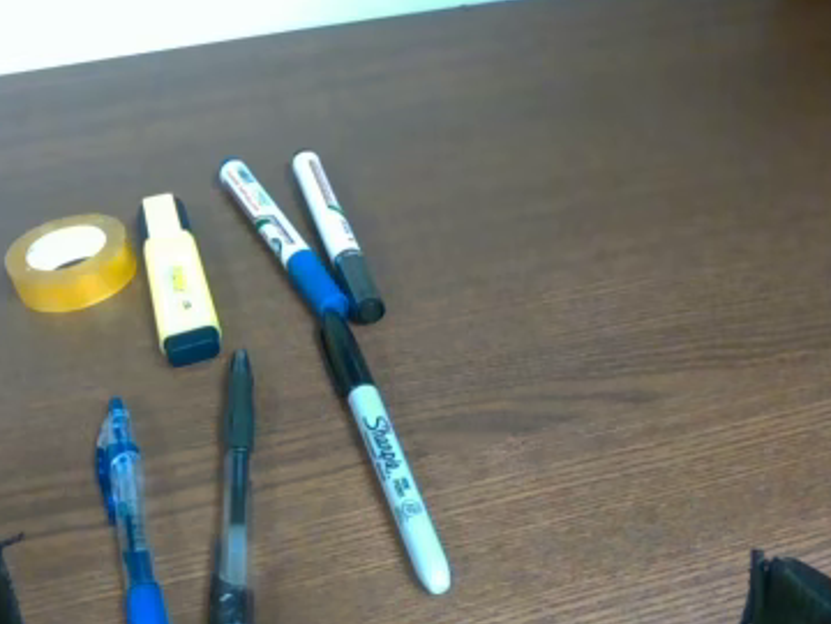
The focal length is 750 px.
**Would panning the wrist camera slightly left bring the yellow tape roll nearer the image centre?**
yes

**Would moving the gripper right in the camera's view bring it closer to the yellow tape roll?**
no

